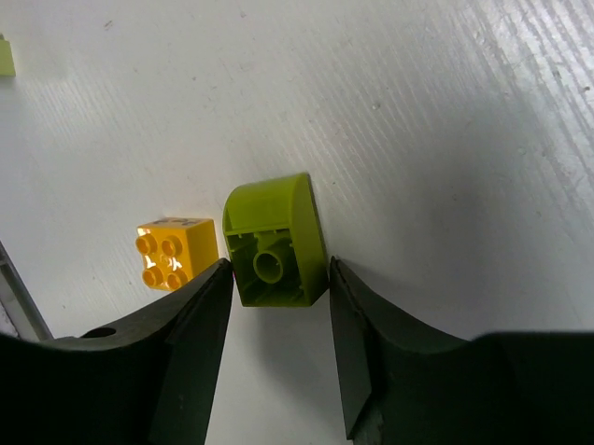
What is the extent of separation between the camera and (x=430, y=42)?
0.115 meters

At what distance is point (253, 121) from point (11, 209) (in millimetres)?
220

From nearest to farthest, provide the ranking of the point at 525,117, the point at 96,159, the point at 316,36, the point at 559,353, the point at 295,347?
the point at 559,353, the point at 525,117, the point at 316,36, the point at 295,347, the point at 96,159

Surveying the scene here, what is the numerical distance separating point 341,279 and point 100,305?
7.38 inches

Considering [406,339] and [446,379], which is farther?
[406,339]

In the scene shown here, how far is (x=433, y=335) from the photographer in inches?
2.98

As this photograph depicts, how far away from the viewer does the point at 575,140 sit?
0.104 metres

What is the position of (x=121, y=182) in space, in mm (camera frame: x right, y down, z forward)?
(-95, -22, 198)

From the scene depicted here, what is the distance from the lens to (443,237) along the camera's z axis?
0.128 metres

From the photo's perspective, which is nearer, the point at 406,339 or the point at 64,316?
the point at 406,339

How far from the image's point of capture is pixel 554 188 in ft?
0.359

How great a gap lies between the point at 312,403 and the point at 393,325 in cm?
11.2

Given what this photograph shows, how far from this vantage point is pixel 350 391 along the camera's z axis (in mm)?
97

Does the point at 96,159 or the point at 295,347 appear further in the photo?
the point at 96,159

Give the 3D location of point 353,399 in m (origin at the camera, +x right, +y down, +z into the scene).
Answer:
(0.014, 0.045, 0.092)

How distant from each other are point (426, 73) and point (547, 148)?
0.142 feet

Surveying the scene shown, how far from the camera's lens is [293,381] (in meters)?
0.176

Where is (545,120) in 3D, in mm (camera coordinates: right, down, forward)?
(73, -30, 106)

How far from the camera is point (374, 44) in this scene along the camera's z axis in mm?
123

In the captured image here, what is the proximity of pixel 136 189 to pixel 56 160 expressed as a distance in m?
0.070

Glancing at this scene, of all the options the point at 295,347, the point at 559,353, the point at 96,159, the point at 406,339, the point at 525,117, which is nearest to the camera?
the point at 559,353

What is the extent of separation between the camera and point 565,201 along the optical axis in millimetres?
109

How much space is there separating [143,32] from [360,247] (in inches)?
5.43
